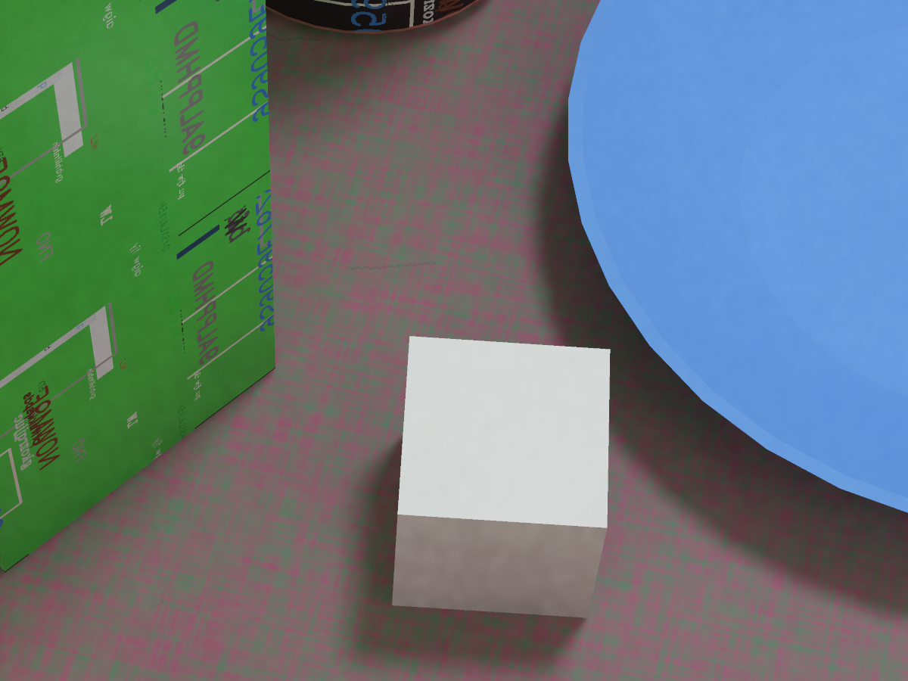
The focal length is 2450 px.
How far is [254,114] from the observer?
410mm

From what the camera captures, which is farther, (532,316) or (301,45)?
(301,45)

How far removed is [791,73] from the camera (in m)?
0.525

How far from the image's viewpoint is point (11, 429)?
16.64 inches

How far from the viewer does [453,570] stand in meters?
0.446

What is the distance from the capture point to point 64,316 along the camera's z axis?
1.344ft

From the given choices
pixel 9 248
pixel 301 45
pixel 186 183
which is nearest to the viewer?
pixel 9 248

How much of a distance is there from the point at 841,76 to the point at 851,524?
107 millimetres

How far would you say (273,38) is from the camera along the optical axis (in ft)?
1.736

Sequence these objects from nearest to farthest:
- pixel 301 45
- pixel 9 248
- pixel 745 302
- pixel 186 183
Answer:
1. pixel 9 248
2. pixel 186 183
3. pixel 745 302
4. pixel 301 45

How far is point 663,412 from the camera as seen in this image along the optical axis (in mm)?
485

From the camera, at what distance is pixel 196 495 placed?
470 mm

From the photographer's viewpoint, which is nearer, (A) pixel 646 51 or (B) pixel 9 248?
(B) pixel 9 248

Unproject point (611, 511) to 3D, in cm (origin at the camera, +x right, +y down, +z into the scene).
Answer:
(3.0, 3.3, 47.2)

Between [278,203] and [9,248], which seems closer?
[9,248]

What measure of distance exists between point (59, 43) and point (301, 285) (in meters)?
0.147

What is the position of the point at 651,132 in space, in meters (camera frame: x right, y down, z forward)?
(0.040, -0.043, 0.502)

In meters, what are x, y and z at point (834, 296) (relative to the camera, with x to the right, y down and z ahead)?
(0.077, -0.009, 0.496)

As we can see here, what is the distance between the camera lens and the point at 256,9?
1.274 feet

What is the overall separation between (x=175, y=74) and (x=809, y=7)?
19.2 cm

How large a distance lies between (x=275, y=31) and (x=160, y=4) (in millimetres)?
164

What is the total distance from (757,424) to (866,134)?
92mm

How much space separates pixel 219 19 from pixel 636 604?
14.7cm
